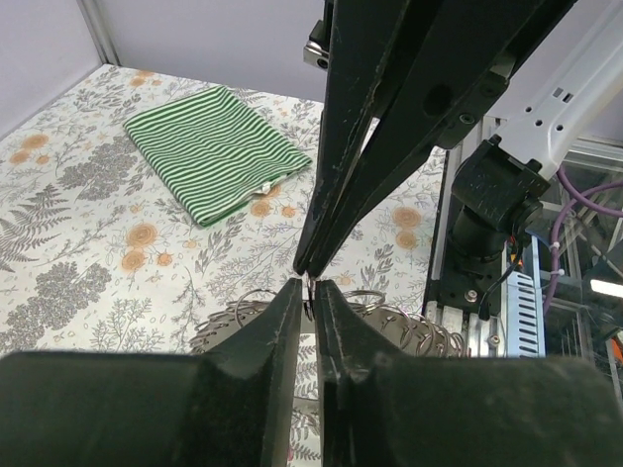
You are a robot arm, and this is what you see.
Report the depth value at the spot at pixel x=95, y=72.
a) 0.42 m b) 0.78 m
b
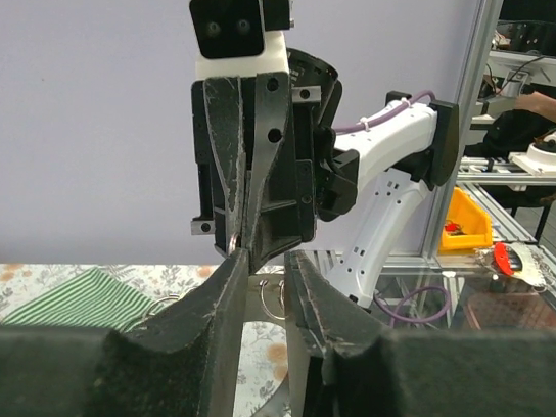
Report the depth value at the spot at pixel x=457, y=85.
a) 0.42 m b) 1.33 m c) 0.75 m
c
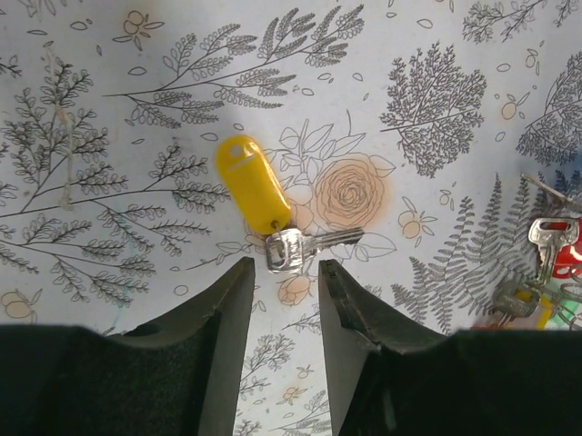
Report the depth value at the spot at pixel x=286, y=292.
a) 0.29 m b) 0.19 m
b
